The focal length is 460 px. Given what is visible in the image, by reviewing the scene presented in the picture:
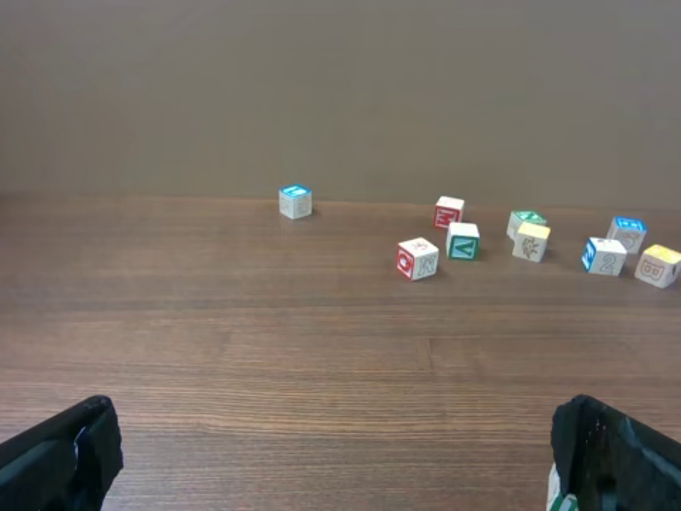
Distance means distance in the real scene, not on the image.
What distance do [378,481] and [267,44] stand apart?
47.4 centimetres

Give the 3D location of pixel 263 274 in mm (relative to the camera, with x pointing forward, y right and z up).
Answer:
(461, -77, -19)

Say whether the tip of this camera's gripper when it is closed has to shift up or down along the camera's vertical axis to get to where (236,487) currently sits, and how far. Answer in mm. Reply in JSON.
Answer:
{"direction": "down", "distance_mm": 99}

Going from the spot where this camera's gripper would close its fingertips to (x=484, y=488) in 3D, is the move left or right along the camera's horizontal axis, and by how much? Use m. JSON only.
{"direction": "right", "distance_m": 0.083}

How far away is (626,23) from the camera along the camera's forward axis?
1.689 ft

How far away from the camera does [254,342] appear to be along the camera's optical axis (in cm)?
37.1

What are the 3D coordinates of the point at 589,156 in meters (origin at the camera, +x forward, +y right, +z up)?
(0.593, 0.324, 0.128)

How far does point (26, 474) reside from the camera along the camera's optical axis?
0.225ft

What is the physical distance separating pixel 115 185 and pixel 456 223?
0.450 m

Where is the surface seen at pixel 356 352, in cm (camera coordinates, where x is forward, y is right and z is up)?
(36.4, 1.3, -7.7)

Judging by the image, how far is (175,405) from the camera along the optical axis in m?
0.314

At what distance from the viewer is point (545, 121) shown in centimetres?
57.2

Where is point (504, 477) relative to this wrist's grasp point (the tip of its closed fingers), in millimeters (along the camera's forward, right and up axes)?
(176, 98, -99)

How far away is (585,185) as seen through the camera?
0.613 metres

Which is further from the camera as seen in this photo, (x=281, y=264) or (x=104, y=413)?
(x=281, y=264)

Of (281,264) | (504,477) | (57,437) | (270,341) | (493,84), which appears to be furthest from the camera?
(493,84)

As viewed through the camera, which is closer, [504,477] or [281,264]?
[504,477]

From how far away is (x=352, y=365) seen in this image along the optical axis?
1.157 ft

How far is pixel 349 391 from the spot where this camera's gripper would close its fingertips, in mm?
243

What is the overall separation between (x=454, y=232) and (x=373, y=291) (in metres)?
0.120

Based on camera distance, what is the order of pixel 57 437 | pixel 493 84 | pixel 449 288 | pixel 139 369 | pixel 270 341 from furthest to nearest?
pixel 493 84
pixel 449 288
pixel 270 341
pixel 139 369
pixel 57 437

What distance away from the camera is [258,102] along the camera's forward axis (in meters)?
0.568

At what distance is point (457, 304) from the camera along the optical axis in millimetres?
426

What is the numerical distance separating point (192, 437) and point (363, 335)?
154 millimetres

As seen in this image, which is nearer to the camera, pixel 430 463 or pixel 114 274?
pixel 430 463

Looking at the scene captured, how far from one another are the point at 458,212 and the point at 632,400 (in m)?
0.275

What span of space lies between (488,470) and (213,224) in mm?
403
